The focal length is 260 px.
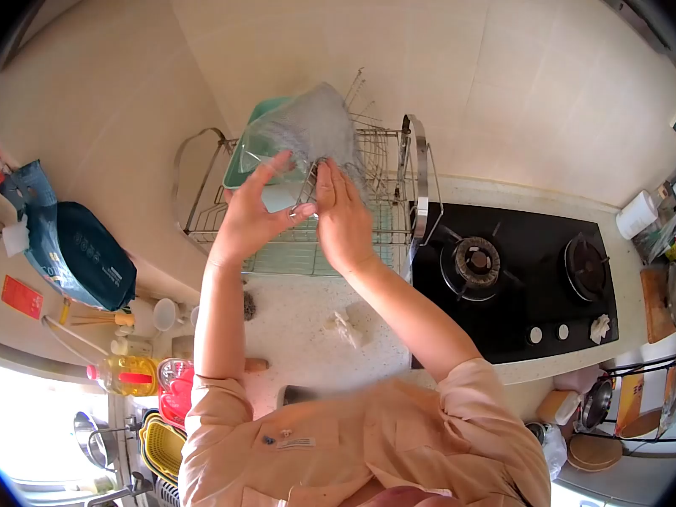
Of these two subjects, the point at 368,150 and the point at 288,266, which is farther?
the point at 288,266

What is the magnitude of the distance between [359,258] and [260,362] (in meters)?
0.417

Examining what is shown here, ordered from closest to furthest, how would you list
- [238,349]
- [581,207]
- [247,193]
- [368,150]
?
[247,193] → [238,349] → [368,150] → [581,207]

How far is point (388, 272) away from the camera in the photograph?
0.312 meters

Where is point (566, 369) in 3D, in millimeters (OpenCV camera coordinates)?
(683, 342, 485)

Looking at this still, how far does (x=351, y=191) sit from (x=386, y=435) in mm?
295

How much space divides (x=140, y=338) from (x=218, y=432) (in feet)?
2.107

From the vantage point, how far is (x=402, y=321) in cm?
30.9

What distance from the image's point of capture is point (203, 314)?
0.275m

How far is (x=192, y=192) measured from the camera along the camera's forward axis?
435 mm

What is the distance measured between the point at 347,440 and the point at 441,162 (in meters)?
0.695

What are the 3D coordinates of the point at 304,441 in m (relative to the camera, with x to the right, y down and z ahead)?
(-0.039, 0.219, 0.242)

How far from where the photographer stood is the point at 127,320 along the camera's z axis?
0.453m

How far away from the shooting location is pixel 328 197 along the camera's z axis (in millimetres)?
286

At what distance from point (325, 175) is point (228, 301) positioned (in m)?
0.183

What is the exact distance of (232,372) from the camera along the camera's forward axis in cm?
30.8

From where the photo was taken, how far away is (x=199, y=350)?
0.286 metres

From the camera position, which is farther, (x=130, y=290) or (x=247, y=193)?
(x=130, y=290)

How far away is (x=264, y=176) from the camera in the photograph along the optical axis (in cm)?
26.6

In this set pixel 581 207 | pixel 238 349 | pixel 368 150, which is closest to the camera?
pixel 238 349

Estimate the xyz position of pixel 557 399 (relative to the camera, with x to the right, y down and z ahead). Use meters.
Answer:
(1.385, 0.912, 0.980)

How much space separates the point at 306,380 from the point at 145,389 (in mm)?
432

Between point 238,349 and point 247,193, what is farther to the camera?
point 238,349
